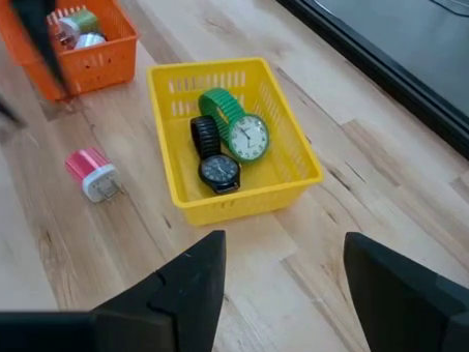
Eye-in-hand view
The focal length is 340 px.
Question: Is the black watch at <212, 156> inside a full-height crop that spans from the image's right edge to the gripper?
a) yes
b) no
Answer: b

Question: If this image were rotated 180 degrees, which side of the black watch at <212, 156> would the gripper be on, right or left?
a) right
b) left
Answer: b

